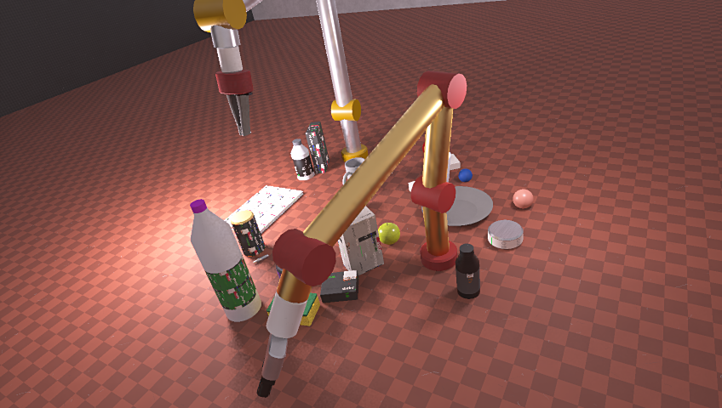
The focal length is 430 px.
[request] What is the depth value of the box @ column 340, row 286 in feet? Round it. Don't use digits.
[reply] three feet
[request] From the camera's point of view, is the bottle @ column 301, row 161 or the spot at column 531, row 183 farther away?
[reply] the bottle @ column 301, row 161
[request] How far from the camera would you say the spot at column 131, row 233 is in feet? Round it. Don't use digits.
[reply] five feet
[request] Tell me how far into the scene the spot at column 335, row 129 sits, measured from the camera. (in feet) Round it. Don't use digits.
[reply] six feet
